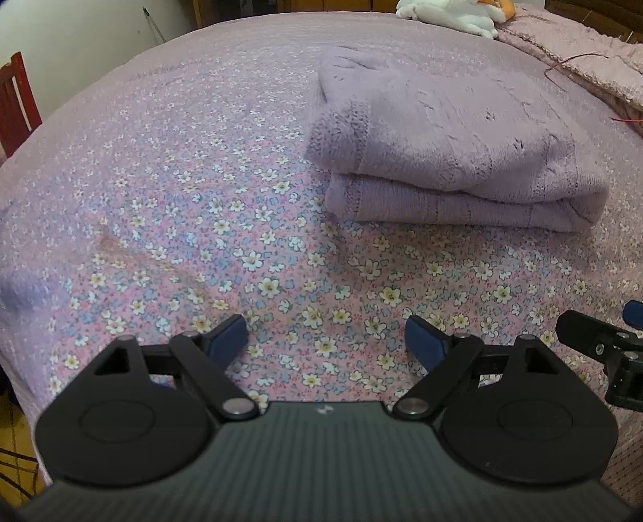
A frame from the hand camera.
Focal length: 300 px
Operator: How far is the floral bedsheet at (x=240, y=249) from where the picture was taken? Answer in inches. Number only.
Robot: 6.3
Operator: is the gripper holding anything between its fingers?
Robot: No, nothing in its grip.
Operator: camera distance: pixel (x=247, y=459) less than pixel (x=186, y=155)? True or false?
Robot: True
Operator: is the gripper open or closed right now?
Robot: It's open.
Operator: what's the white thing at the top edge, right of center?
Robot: It looks like a white plush toy, only partly in view.
